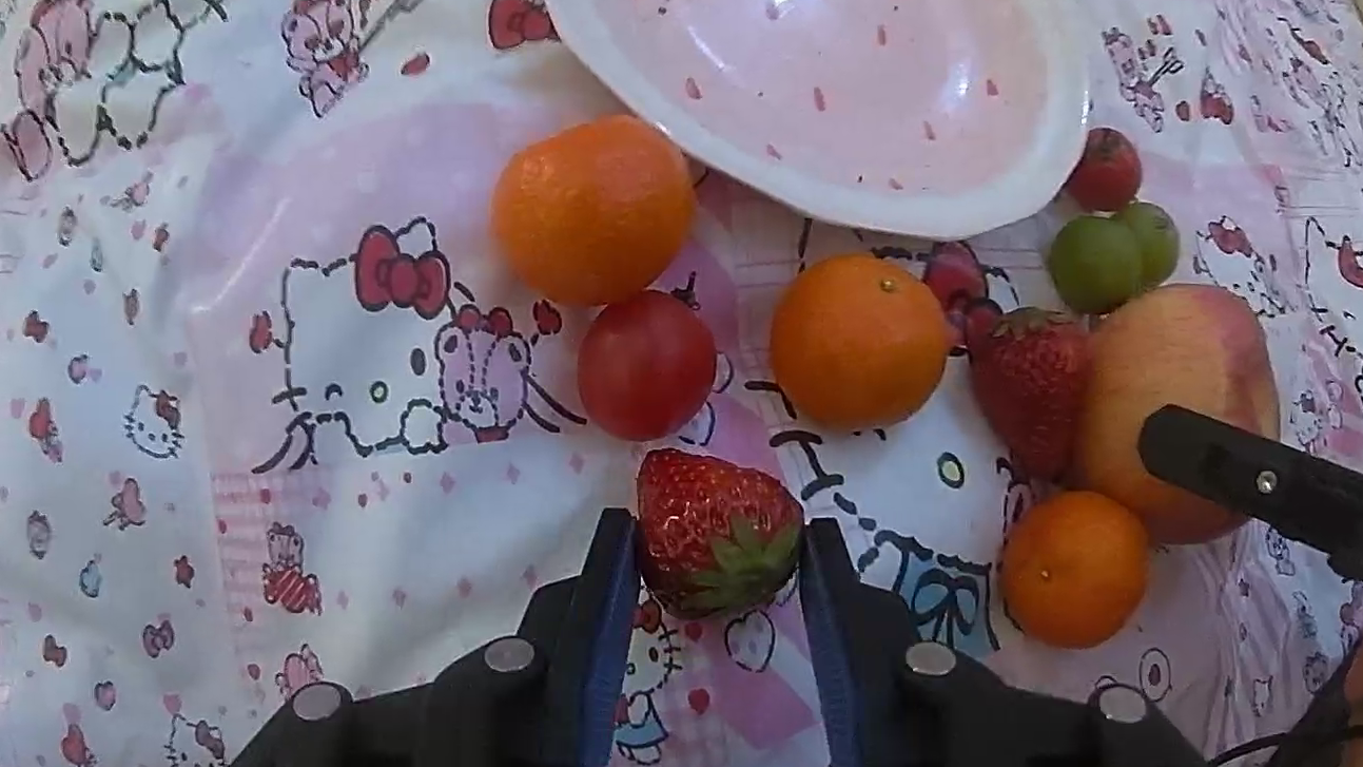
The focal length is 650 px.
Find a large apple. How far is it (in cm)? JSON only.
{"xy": [1189, 347], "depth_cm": 14.0}
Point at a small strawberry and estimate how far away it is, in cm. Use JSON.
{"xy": [721, 529], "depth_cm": 11.2}
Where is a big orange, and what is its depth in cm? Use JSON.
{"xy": [592, 209], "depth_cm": 12.4}
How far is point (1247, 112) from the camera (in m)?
0.24
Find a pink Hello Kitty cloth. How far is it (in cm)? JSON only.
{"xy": [224, 409], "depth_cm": 11.8}
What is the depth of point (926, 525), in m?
0.15
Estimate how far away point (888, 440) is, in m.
0.16
